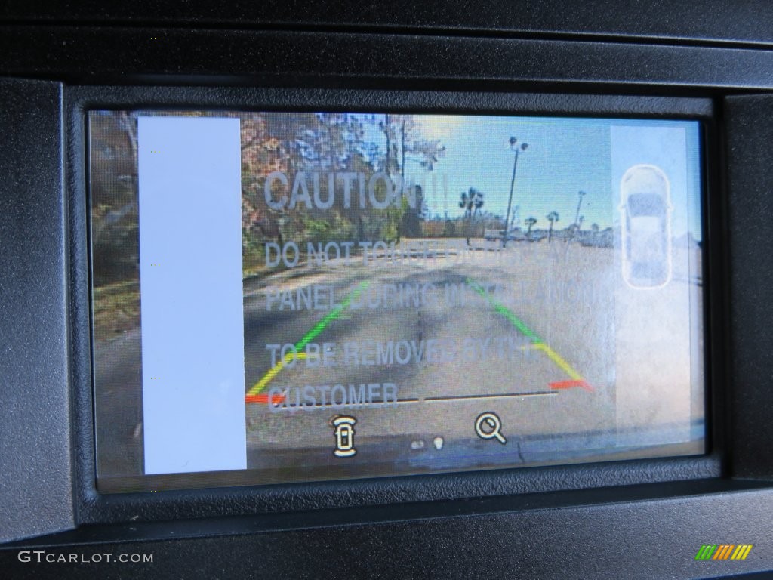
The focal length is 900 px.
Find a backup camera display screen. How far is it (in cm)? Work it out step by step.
Position in the image: (389, 296)
Edges: (93, 300), (700, 287)
Span in pixels = sqrt((700 - 93)^2 + (300 - 287)^2) = 607 px
Actual span: about 15.6 cm
Depth = focal length * actual span / span in pixels = 900 * 15.6 / 607 = 23.1 cm
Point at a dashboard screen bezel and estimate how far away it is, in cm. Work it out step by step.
Position in the image: (377, 485)
Edges: (75, 304), (715, 304)
Span in pixels = 715 - 75 = 640 px
Actual span: about 16.4 cm
Depth = focal length * actual span / span in pixels = 900 * 16.4 / 640 = 23.1 cm
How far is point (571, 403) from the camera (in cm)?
23.9
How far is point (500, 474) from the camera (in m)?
0.237
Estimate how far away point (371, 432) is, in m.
0.232
